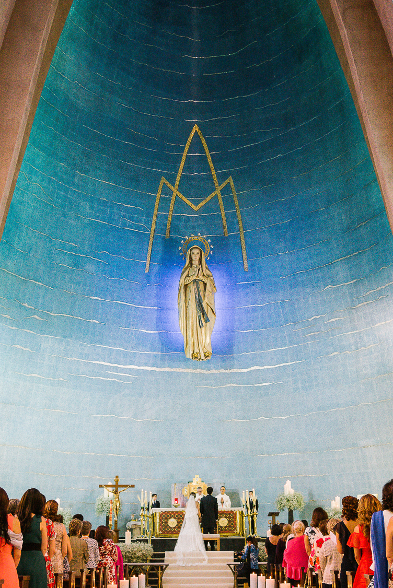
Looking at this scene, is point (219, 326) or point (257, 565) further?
point (219, 326)

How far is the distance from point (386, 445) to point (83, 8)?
11.9 meters

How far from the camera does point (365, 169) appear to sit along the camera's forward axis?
14846mm

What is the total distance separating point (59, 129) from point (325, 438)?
945 centimetres

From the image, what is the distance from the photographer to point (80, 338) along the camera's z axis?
16.7 meters

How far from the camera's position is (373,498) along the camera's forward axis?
4.71m

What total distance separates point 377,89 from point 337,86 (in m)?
4.93

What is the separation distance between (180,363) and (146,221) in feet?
12.8

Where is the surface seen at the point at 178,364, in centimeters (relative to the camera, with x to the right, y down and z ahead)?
(-46, 189, 1788)

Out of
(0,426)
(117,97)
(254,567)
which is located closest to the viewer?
(254,567)

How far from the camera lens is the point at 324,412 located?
15.7 meters

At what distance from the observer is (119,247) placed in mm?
17574

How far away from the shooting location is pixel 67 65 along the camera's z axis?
15.9 meters

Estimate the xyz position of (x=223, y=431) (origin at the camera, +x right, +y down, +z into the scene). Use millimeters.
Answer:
(696, 3545, 17271)

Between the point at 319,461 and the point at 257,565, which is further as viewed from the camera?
the point at 319,461

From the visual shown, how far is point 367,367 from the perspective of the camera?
14.7m

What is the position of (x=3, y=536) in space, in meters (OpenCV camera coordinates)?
(-1.26, 1.58, 4.31)

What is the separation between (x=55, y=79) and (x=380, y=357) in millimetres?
9510

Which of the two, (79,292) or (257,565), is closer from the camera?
(257,565)

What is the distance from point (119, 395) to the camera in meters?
17.1

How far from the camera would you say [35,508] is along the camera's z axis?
4735 mm

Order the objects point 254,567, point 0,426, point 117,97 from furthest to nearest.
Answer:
point 117,97 > point 0,426 > point 254,567

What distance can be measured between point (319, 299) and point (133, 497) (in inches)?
263
